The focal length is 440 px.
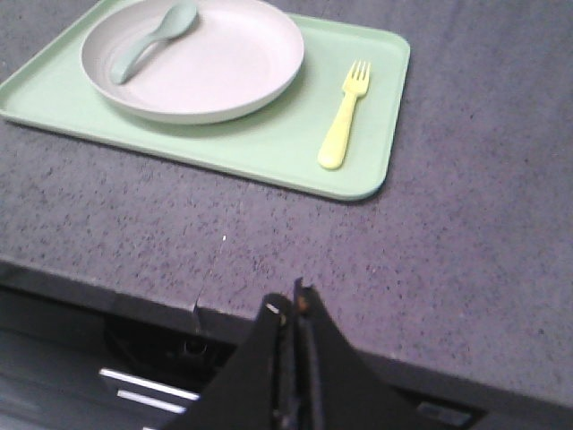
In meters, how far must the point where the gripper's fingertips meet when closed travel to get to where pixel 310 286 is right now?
0.200

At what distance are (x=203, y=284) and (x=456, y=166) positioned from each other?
0.247m

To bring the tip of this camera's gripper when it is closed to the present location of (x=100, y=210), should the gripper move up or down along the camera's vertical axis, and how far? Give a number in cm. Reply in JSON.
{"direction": "up", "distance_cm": 2.7}

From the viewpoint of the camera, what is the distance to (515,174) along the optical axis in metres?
0.395

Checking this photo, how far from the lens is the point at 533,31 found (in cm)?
56.0

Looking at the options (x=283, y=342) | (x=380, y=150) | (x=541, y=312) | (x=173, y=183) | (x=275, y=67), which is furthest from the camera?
(x=275, y=67)

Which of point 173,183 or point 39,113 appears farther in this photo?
point 39,113

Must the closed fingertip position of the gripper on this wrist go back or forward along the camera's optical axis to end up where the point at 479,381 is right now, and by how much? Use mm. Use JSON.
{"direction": "forward", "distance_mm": 160}

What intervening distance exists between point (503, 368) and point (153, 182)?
0.963ft

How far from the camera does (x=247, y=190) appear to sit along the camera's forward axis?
373 millimetres

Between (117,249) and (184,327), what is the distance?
0.077 meters

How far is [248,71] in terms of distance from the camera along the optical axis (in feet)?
1.557

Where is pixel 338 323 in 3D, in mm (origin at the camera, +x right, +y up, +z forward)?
(37, -80, 297)

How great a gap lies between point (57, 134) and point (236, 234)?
203 mm

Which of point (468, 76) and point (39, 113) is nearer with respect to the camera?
point (39, 113)

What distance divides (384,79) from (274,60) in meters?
0.122

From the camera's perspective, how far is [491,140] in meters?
0.424

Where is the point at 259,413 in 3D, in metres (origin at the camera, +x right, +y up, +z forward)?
(-0.004, -0.030, 0.064)

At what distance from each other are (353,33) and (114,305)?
0.405 meters

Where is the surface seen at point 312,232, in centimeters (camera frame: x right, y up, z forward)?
(2.2, -2.2, 34.6)

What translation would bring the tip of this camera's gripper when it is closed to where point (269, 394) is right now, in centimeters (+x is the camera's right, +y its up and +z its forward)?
(-0.5, 0.2, -4.7)

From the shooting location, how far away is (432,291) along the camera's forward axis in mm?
316

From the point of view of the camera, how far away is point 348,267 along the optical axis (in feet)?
1.071

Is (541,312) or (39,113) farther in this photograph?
(39,113)

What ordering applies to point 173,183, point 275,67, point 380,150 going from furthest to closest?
1. point 275,67
2. point 380,150
3. point 173,183

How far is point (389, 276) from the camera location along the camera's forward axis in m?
0.322

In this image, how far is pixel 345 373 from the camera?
0.248 feet
